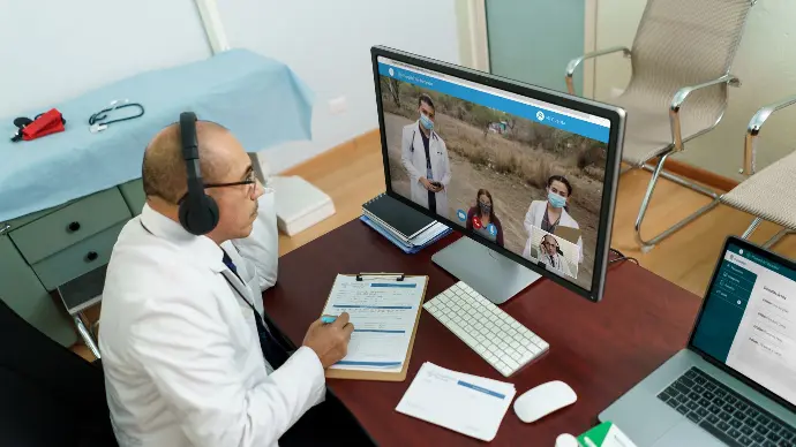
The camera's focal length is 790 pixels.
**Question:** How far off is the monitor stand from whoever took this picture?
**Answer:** 1.7 m.

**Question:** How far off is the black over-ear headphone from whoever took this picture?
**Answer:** 1.4 m.

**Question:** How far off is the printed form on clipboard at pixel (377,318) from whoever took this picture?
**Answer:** 1.7 m.

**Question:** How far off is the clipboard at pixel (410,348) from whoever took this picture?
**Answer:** 1.6 m.

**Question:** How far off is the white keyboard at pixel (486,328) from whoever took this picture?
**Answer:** 1.6 m.

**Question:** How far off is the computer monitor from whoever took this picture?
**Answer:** 1.5 m.

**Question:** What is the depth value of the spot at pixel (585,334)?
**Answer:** 1.5 m.

